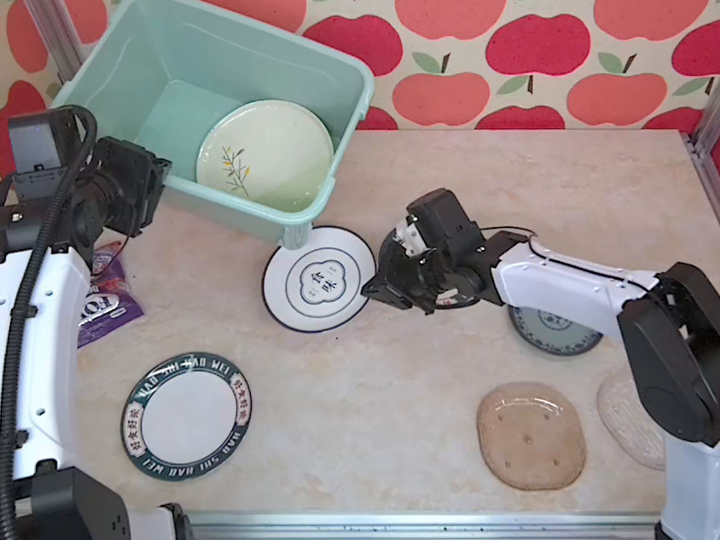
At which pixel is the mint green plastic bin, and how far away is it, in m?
(163, 69), 0.957 m
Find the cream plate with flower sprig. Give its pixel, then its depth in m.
(272, 153), 0.950 m
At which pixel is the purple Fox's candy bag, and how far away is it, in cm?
(110, 302), 96.6 cm
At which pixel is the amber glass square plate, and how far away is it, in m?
(530, 436), 0.868 m
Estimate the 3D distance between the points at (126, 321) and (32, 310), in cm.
53.1
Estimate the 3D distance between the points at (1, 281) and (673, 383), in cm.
54.1
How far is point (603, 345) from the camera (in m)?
0.949
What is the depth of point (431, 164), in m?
1.197
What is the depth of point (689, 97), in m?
1.193
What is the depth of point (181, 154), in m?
0.944
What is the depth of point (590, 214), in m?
1.114
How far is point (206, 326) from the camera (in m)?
0.981
